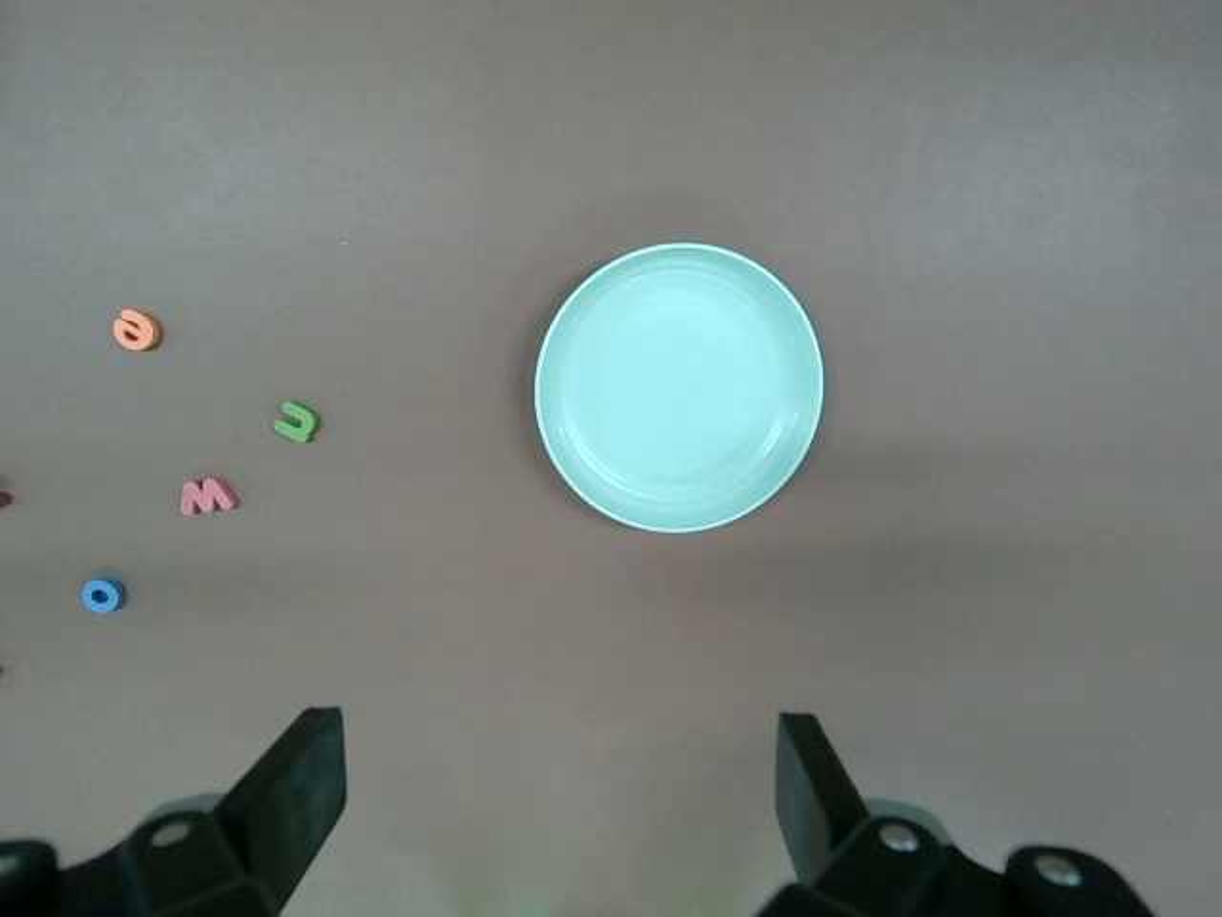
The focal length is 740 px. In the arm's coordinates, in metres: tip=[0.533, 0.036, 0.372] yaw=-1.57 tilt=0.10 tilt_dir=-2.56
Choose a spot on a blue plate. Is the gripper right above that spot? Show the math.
Blue plate: pixel (680, 363)
Spot straight below the gripper: (565, 444)
Gap right in the picture ≈ 0.083 m
Gap up in the picture ≈ 0.054 m
Picture right, in the arm's axes = (cos(yaw), sin(yaw)) = (cos(-1.57), sin(-1.57)) = (0.001, -1.000)
Picture up, in the arm's axes = (-sin(yaw), cos(yaw)) = (1.000, 0.001)
Move = gap right × picture right + gap up × picture up = 0.083 × (0.001, -1.000) + 0.054 × (1.000, 0.001) = (0.054, -0.083) m
Target = tip + move = (0.533, 0.036) + (0.054, -0.083) = (0.587, -0.047) m
Distance to move = √(0.054² + (-0.083)²) = 0.099 m
Lined up (within 0.02 m)? 0.099 ≥ 0.02, so no
